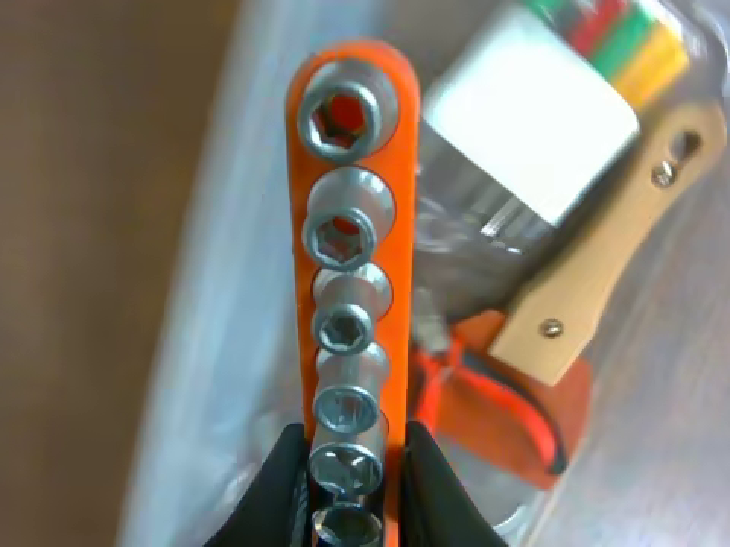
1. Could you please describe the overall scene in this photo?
A gripper with dark fingers is at the bottom of the view, around an orange holder lined with silver sockets. Behind it, out of focus, are a translucent plastic container and several other items, including a tan handle with screws, something red and black, and a pack with colourful parts. A plain brown surface fills the left side.
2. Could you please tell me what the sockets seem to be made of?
They seem to be made of shiny, silver-coloured metal.
3. Out of the point at x=536, y=134 and the orange socket rail at pixel x=350, y=228, which one is the farther away?
The point at x=536, y=134.
4. Give me the range from the camera to the point at x=458, y=374. Report lengths in millimeters. Roughly is fine. Write numbers in words.
Two hundred twenty-nine millimetres.
5. Along the viewing direction, how far away is the point at x=539, y=480? Report lengths in millimeters. Roughly is fine. Write numbers in words.
Two hundred fifty-two millimetres.
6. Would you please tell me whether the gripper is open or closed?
It appears to be closed around the item between its fingers.
